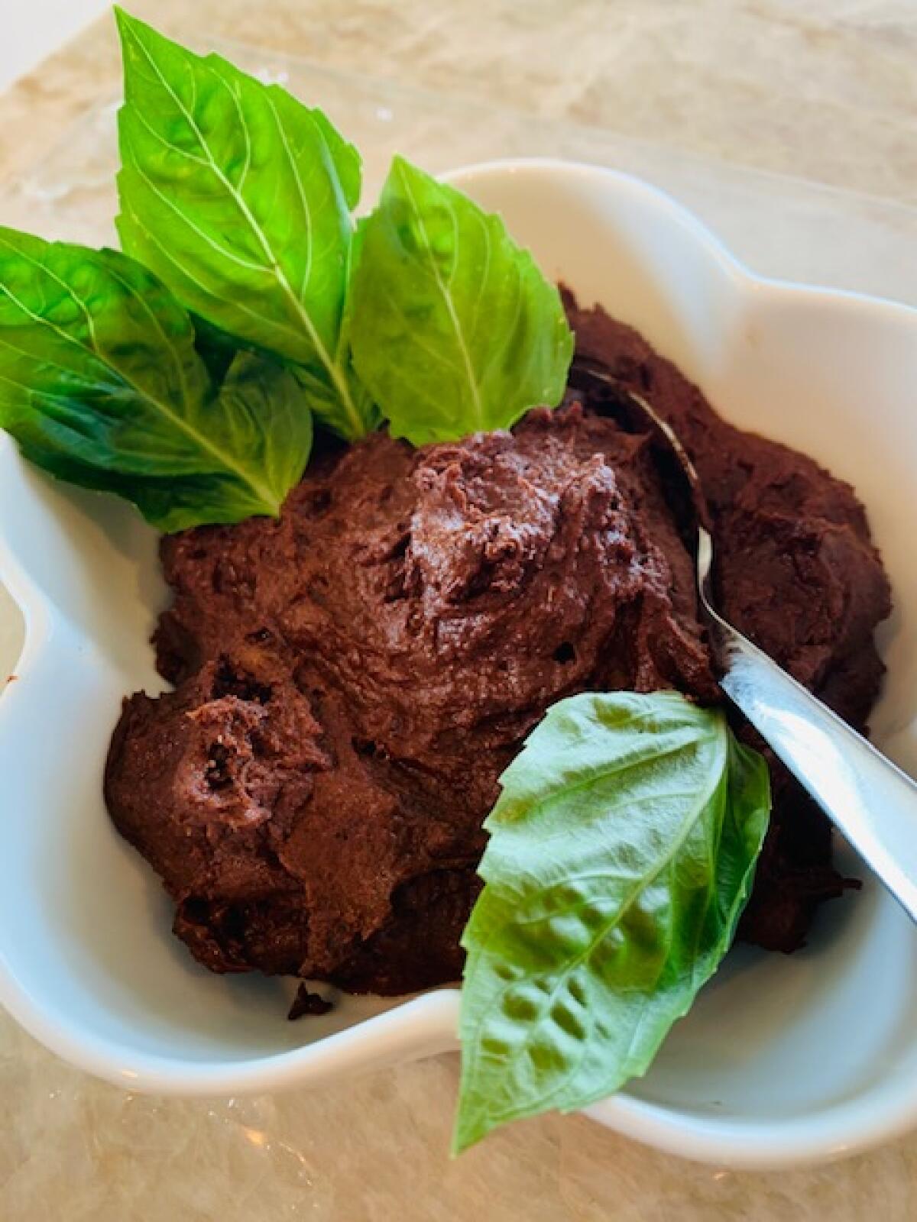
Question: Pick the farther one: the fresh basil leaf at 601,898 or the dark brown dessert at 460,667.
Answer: The more distant is the dark brown dessert.

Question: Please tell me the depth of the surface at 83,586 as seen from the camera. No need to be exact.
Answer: Roughly 25cm.

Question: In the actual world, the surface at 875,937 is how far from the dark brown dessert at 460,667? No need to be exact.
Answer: roughly 6cm

